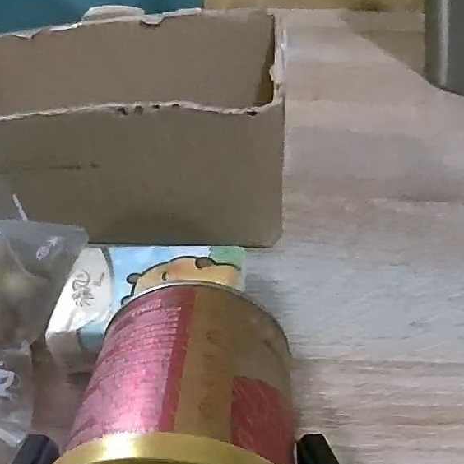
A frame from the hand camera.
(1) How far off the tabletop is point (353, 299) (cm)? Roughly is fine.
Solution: 0 centimetres
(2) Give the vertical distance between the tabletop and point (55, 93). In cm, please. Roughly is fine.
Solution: 3 centimetres
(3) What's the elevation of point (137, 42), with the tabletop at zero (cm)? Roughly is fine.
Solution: 6 centimetres
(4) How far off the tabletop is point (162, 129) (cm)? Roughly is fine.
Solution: 6 centimetres
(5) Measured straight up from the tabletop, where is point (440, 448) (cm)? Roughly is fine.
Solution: 0 centimetres
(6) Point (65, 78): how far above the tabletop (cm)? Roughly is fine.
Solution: 4 centimetres
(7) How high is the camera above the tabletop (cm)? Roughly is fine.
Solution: 15 centimetres
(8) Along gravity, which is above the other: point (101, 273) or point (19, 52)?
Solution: point (19, 52)
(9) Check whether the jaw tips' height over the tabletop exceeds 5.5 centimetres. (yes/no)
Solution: no
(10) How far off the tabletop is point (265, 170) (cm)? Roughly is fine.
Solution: 4 centimetres
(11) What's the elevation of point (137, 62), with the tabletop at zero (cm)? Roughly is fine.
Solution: 4 centimetres
